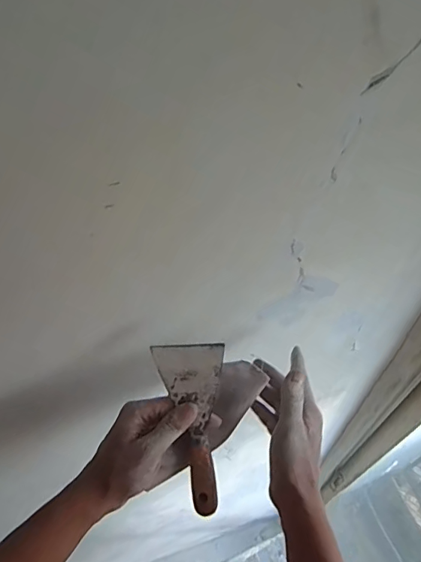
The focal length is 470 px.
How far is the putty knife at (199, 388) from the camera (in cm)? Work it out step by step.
Edge pixels: (198, 344), (198, 514)
Physical size parallel to the image plane: about 16.7 cm
Size in pixels = 514 - 344 = 170 px
Depth = focal length * physical size / size in pixels = 470 * 16.7 / 170 = 46.2 cm
